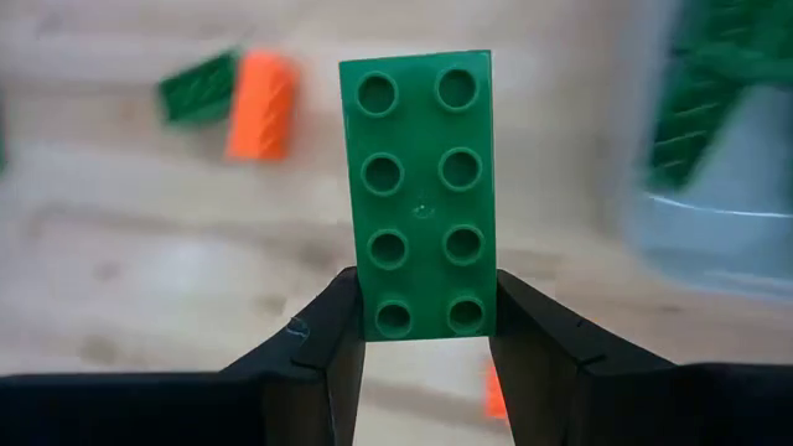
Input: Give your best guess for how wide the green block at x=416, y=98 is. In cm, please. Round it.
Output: 3 cm
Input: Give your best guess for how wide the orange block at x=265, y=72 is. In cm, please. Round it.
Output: 4 cm
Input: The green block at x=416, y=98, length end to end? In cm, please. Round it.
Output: 6 cm
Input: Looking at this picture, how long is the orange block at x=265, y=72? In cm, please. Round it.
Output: 6 cm
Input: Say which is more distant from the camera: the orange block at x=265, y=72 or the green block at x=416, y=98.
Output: The orange block
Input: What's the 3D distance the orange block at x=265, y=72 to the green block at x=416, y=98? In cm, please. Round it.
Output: 19 cm
